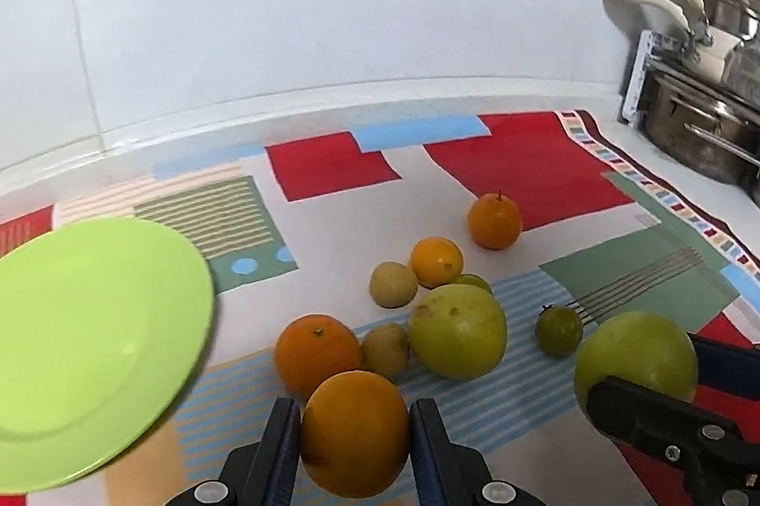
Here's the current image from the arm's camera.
<question>Dragging both straight at the camera, does the large green fruit at (456, 331) reach it after the small orange at (352, 434)?</question>
<answer>yes</answer>
<question>If the image were rotated by two quarter turns, would the green plate at (71, 344) sit on the left or right?</question>
<answer>right</answer>
